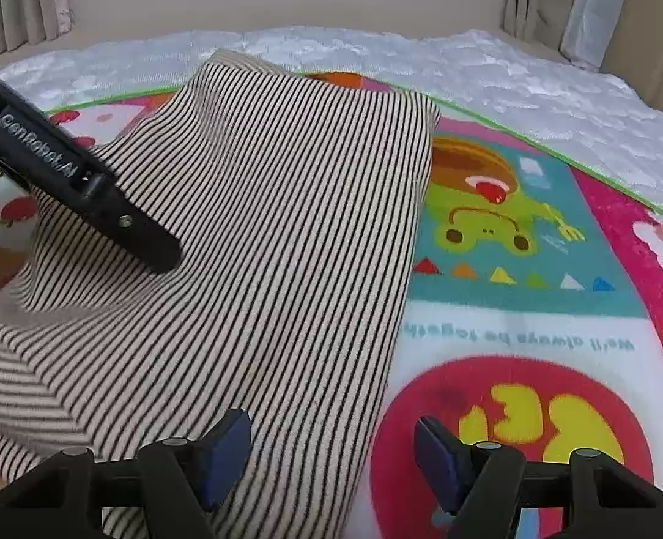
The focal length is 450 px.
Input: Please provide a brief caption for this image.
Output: Robot grippers near striped cloth on cartoon mat
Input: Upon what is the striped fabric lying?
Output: The striped fabric is lying on the colourful printed mat.
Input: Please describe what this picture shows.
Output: A striped piece of fabric is spread over a colourful cartoon-printed mat, which rests on a white quilted cover, with black robotic gripper parts visible at the edges of the view.
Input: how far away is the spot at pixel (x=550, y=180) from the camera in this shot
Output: ~13.1in
